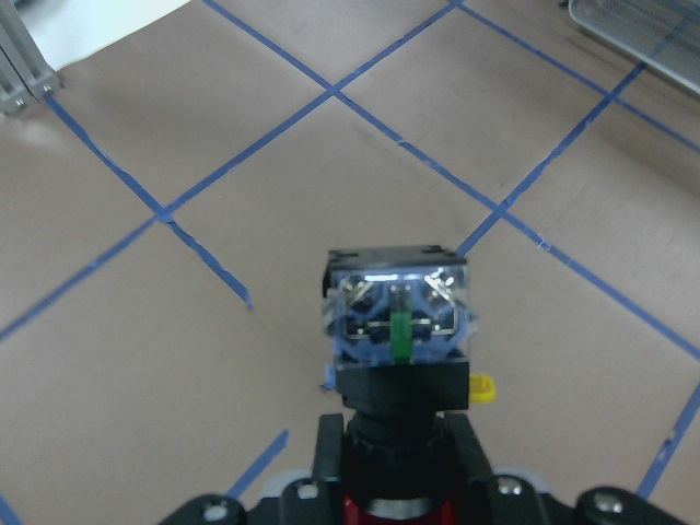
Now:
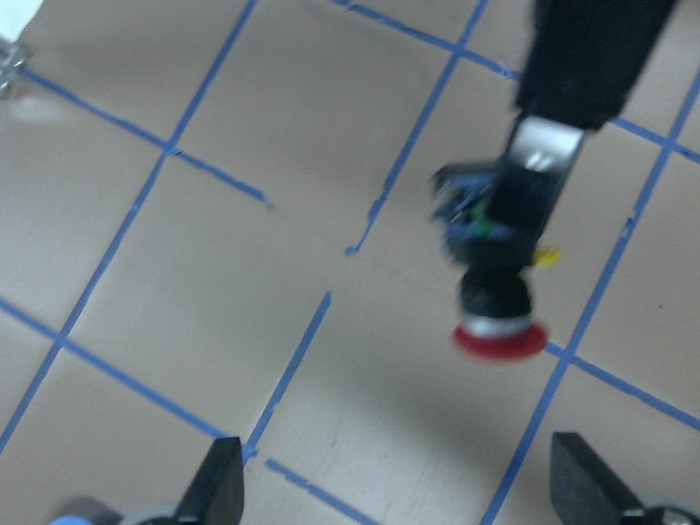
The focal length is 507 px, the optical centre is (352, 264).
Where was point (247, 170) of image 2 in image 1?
[240, 261]
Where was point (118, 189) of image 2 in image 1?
[87, 239]
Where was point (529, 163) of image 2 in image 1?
moved
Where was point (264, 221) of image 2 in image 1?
[237, 322]
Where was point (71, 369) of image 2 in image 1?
out of view
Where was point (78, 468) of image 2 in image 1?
out of view
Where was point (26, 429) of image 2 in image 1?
out of view
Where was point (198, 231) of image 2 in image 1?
[156, 310]
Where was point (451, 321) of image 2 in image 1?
hidden
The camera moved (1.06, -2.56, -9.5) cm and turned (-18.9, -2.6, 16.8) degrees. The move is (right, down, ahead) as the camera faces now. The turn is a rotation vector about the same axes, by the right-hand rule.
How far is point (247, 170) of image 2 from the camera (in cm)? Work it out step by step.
Match in image 1: (240, 261)
Lens distortion: small
Corrected for the turn = (240, 261) rotated by (18.9, 2.6, -16.8) degrees = (238, 122)
Disparity in y = 122 - 170 = -48 px
Pixels from centre = 122 - 264 = -142 px
Depth = (focal length · move down - pixels from centre · move ahead) / disparity = (507 · (-2.56) - (-142) · (-9.5)) / (-48) = (-1297.92 - 1349) / (-48) = -2646.92 / (-48) = 55.1 cm
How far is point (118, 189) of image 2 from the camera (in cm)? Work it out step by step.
Match in image 1: (87, 239)
Lens distortion: small
Corrected for the turn = (87, 239) rotated by (18.9, 2.6, -16.8) degrees = (83, 147)
Disparity in y = 147 - 189 = -42 px
Pixels from centre = 147 - 264 = -117 px
Depth = (focal length · move down - pixels from centre · move ahead) / disparity = (507 · (-2.56) - (-117) · (-9.5)) / (-42) = (-1297.92 - 1111.5) / (-42) = -2409.42 / (-42) = 57.4 cm
